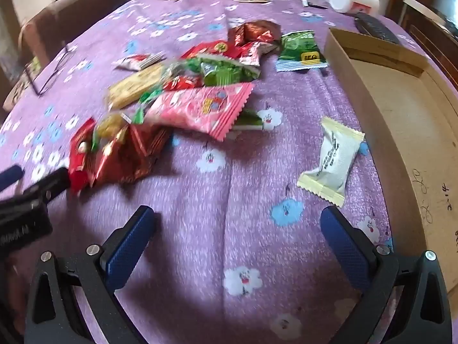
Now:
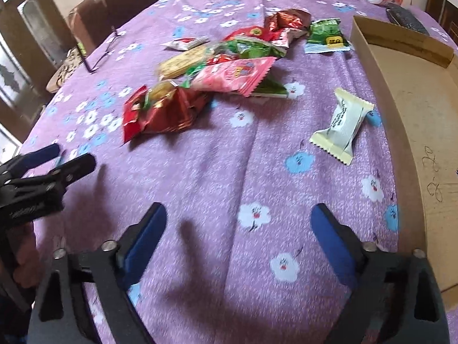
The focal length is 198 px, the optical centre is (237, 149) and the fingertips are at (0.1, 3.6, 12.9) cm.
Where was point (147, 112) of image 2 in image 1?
[96, 156]
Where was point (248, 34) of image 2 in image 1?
[212, 50]
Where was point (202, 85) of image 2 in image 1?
[160, 119]
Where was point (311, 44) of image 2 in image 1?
[283, 61]
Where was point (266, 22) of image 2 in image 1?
[230, 34]
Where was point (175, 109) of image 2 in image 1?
[128, 153]
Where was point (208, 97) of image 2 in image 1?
[167, 132]
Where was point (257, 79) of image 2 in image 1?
[233, 116]
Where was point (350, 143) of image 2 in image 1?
[344, 184]
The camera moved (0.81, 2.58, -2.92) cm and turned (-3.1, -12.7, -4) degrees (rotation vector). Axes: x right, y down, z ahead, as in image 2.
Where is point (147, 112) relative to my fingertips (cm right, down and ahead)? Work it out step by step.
Match in image 1: (96, 156)
Lens distortion: too large to triangulate
Estimated depth ≈ 16.7 cm
Right of the camera ≈ -8.3 cm
Down from the camera ≈ -3.5 cm
Offset = (right, down, depth) - fingertips = (-8.3, -3.5, 16.7) - (0.1, 3.6, 12.9) = (-8.4, -7.1, 3.8) cm
Would closing now pinch that exact spot? no
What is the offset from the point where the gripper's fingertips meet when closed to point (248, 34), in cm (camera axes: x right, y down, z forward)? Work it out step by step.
Match in image 1: (212, 50)
Lens distortion: too large to triangulate
Estimated depth ≈ 19.8 cm
Right of the camera ≈ 1.2 cm
Down from the camera ≈ -13.2 cm
Offset = (right, down, depth) - fingertips = (1.2, -13.2, 19.8) - (0.1, 3.6, 12.9) = (1.1, -16.8, 6.9) cm
Would closing now pinch that exact spot? no
